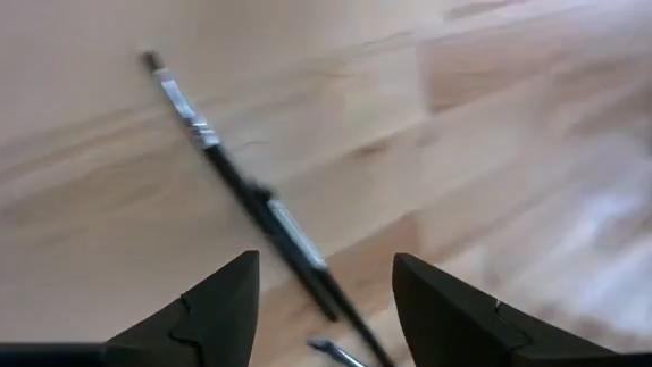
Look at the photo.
Robot, how far up or down in your own frame do you need to shift to line up with the top brush @ (249, 195)?
=> Up: 0.008 m
can u tell if the top brush @ (249, 195) is left or right of gripper
a: right
b: left
=> b
Project the fingertip-to-top brush @ (249, 195) vector onto the approach axis: how long is it?
a: 0.096 m
b: 0.023 m
c: 0.047 m
d: 0.199 m
=> c
